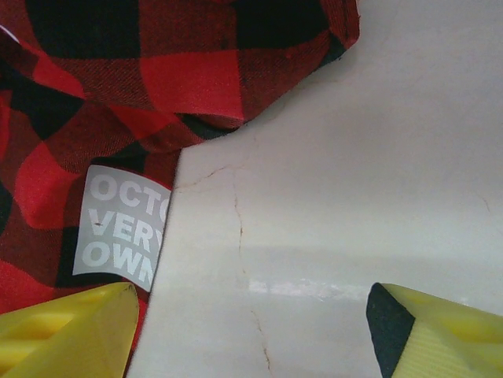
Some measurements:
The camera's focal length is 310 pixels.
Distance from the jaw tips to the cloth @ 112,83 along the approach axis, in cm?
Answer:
5.3
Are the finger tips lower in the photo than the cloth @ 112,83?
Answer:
yes
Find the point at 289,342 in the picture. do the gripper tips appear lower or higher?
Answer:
higher
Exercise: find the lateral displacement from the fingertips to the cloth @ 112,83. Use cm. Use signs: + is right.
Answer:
-5.4
